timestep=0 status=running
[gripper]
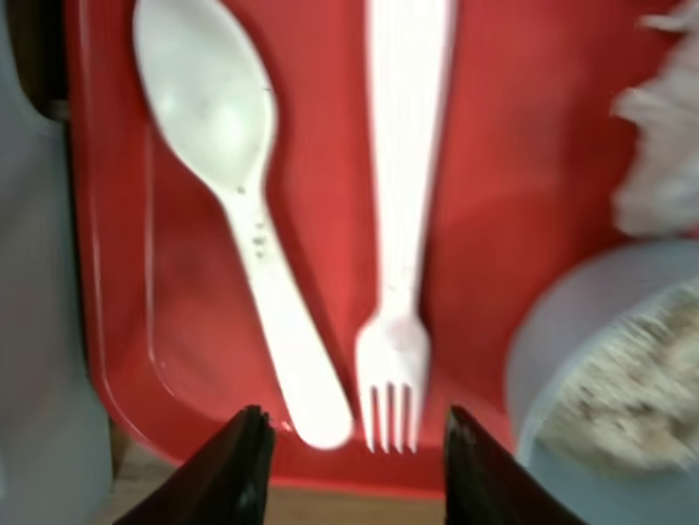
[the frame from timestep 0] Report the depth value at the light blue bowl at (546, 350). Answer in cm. 14.4 centimetres
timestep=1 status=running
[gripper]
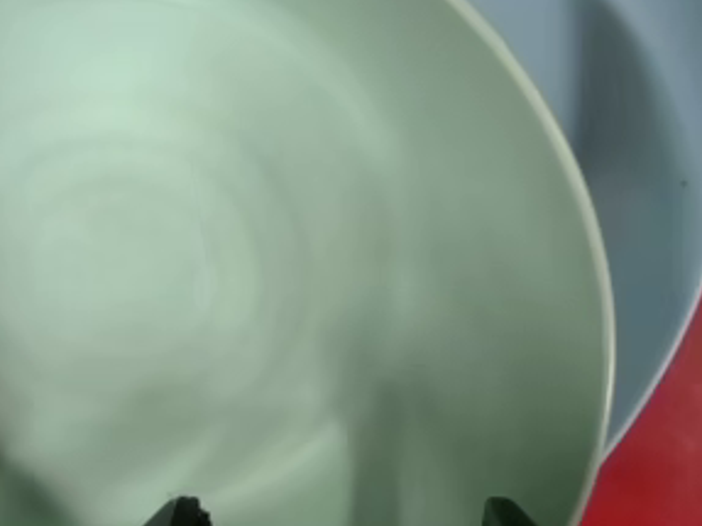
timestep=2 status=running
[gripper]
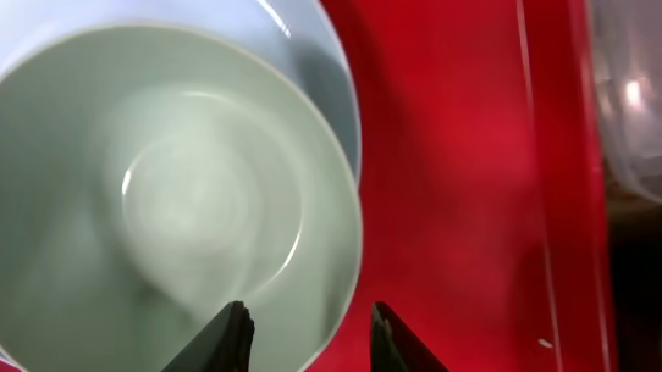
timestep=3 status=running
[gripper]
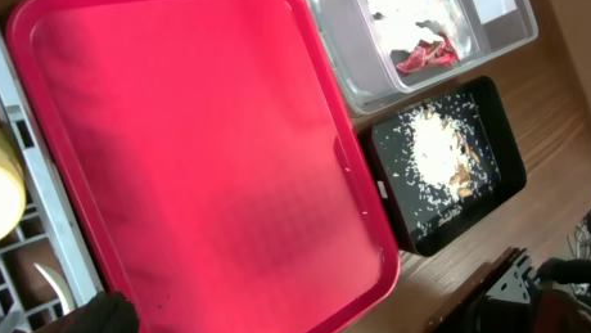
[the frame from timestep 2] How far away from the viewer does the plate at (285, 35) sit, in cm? 14.1 centimetres
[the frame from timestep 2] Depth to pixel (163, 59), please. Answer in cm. 12.2 centimetres
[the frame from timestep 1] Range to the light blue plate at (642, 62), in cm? 12.0 centimetres
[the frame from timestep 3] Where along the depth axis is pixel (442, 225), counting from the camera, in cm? 56.2 centimetres
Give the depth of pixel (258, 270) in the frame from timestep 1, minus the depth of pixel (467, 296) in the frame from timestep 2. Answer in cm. -3.6 centimetres
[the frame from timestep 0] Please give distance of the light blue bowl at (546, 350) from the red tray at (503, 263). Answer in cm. 3.3 centimetres
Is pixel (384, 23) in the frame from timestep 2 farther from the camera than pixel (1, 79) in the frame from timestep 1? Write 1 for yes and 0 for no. 1
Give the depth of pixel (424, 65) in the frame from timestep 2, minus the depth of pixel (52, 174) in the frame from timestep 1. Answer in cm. 2.8 centimetres
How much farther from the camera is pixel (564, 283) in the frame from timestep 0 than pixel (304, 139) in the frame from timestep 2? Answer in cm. 3.1 centimetres
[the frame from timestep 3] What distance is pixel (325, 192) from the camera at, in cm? 48.6 centimetres
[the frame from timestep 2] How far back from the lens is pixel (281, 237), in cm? 15.1 centimetres
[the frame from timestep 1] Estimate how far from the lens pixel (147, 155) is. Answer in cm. 12.5 centimetres
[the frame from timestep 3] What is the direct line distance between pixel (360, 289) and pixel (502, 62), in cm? 46.8 centimetres
